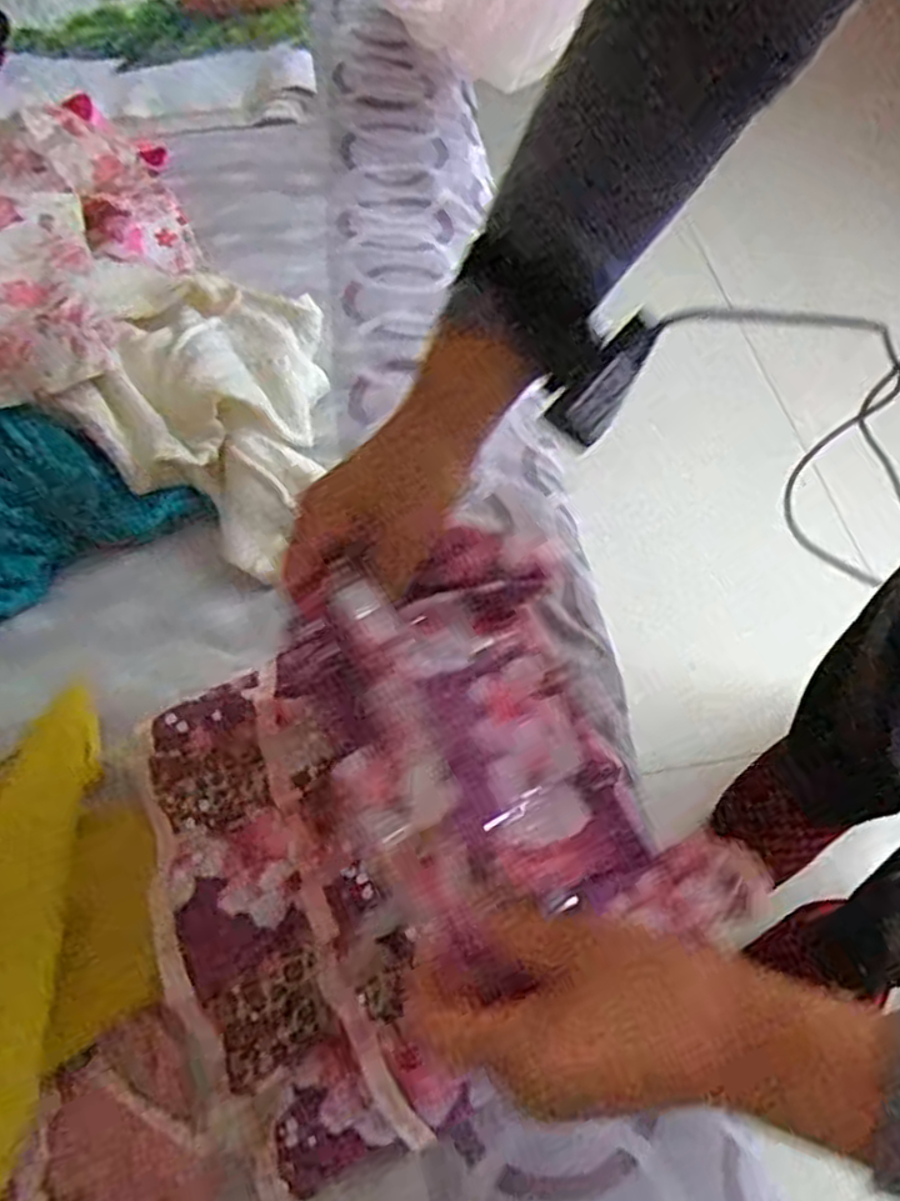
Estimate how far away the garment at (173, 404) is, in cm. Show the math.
Edge pixels: (313, 302), (226, 559)
Real size ≈ 18.6 cm
Apparent size = √((313 - 226)² + (559 - 302)²) = 271 px
Focal length ≈ 880 px
Depth = focal length × real size / apparent size = 880 × 18.6 / 271 = 60.4 cm
